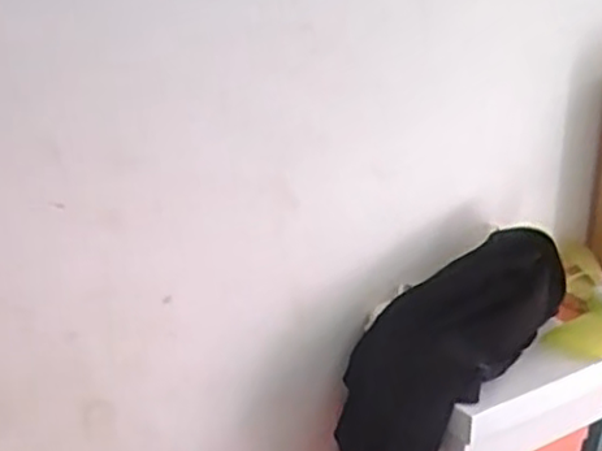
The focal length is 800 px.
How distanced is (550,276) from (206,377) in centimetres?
56.8

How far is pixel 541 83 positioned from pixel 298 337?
0.638 m

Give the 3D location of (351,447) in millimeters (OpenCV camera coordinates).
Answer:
(69, 307, 1115)

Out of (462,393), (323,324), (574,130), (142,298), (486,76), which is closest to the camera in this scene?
(142,298)

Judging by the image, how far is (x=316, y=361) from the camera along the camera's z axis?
1.193 metres

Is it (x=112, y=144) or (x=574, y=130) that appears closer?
(x=112, y=144)

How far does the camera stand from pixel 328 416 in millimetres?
1262

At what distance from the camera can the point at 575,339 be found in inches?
48.18

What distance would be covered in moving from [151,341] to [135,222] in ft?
0.552

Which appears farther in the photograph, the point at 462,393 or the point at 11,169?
the point at 462,393

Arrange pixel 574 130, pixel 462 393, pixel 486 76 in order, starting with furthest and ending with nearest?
pixel 574 130 → pixel 486 76 → pixel 462 393

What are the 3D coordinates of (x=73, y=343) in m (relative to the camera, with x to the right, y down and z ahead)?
(-0.251, 0.131, 0.869)

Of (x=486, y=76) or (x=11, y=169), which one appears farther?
(x=486, y=76)

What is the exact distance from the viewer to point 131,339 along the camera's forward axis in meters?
0.917

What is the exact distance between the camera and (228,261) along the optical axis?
1.000m

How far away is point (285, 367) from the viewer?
1.161 m

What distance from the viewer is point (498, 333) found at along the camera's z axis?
1.162 m

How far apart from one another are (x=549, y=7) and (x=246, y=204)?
2.093ft

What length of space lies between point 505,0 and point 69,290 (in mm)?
790

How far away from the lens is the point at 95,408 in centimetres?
92.0

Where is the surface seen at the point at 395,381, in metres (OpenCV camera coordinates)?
(0.131, 0.217, 1.128)

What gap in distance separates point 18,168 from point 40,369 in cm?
22.7

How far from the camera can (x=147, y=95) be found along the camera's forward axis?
68.3 cm
